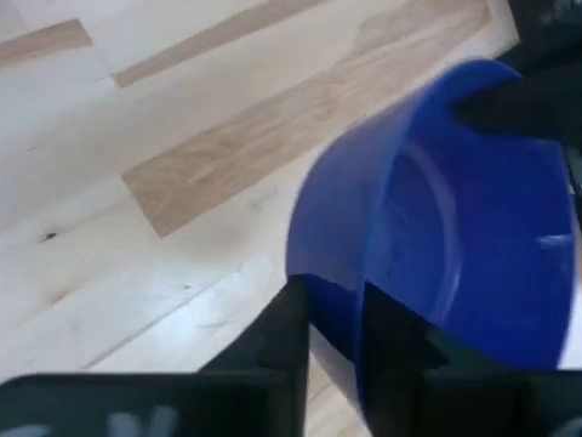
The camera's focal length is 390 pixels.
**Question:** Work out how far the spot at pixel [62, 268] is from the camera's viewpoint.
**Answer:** The spot at pixel [62, 268] appears at a camera distance of 21.8 cm.

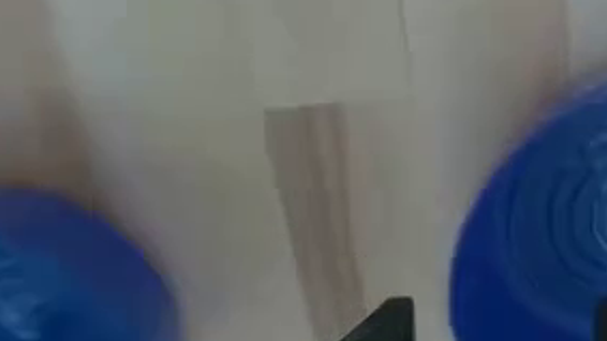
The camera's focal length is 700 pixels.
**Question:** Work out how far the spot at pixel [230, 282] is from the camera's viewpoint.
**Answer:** The spot at pixel [230, 282] appears at a camera distance of 22.6 cm.

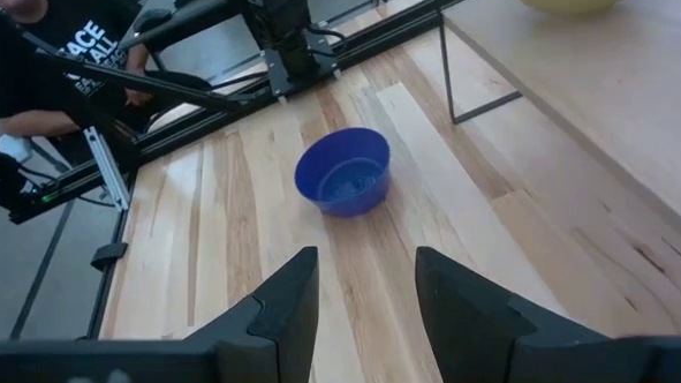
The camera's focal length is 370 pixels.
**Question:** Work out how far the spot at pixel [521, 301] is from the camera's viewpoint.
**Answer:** The spot at pixel [521, 301] appears at a camera distance of 7.3 cm.

